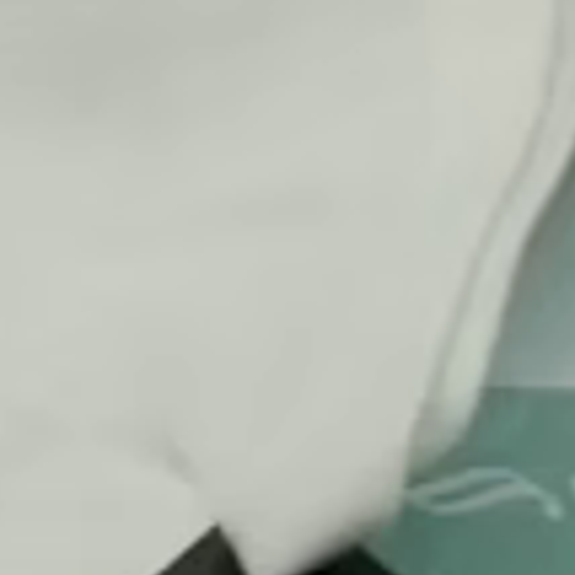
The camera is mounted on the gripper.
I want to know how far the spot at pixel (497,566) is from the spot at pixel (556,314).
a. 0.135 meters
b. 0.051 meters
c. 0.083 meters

b. 0.051 meters

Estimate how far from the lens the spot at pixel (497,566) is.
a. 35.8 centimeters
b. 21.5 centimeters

b. 21.5 centimeters

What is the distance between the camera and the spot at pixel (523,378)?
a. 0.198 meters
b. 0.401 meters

a. 0.198 meters

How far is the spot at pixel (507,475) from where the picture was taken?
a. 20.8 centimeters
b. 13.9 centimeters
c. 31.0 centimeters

a. 20.8 centimeters

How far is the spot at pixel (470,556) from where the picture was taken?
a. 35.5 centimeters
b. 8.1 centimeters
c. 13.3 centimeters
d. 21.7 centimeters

d. 21.7 centimeters

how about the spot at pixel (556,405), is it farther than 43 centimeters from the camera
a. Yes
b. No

b. No

